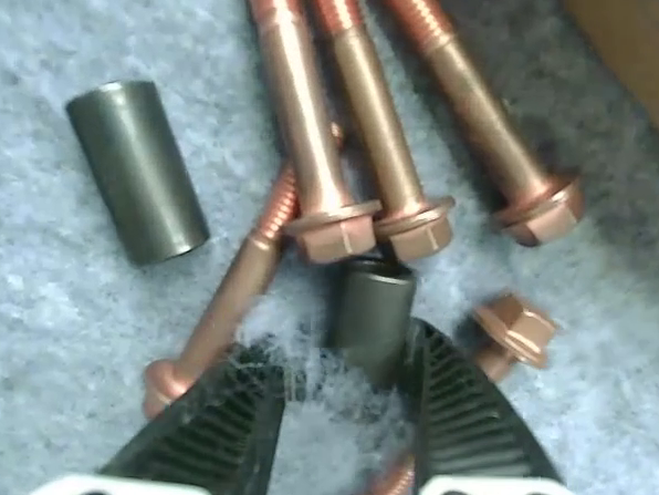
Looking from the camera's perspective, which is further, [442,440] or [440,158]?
[440,158]

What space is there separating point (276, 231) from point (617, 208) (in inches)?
3.10

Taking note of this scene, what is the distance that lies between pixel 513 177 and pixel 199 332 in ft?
0.245

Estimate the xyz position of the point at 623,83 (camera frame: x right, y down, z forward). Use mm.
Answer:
(64, -36, 107)

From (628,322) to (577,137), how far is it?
0.048m

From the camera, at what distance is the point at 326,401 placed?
10.8 centimetres

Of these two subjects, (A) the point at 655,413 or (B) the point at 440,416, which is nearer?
(B) the point at 440,416

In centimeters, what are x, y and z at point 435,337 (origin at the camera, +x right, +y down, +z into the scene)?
(2.3, 2.0, 10.9)

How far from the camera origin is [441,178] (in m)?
0.113

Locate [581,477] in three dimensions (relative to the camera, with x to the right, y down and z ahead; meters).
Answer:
(0.066, 0.061, 0.131)

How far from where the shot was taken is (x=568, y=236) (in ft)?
0.381

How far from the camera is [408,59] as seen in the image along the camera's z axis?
0.106 meters

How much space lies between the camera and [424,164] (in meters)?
0.112

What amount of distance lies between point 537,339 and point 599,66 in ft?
0.199

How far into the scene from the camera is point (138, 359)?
0.121m

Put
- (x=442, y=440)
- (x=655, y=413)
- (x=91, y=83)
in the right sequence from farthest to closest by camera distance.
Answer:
(x=655, y=413)
(x=91, y=83)
(x=442, y=440)

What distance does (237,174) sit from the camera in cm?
11.2

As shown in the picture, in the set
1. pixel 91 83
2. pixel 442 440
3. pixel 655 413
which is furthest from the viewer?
pixel 655 413

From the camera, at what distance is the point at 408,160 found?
3.94 inches

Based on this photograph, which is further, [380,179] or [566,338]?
[566,338]

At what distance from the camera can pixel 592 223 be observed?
0.379ft

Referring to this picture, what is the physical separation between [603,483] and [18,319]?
6.02 inches

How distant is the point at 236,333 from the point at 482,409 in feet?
0.179
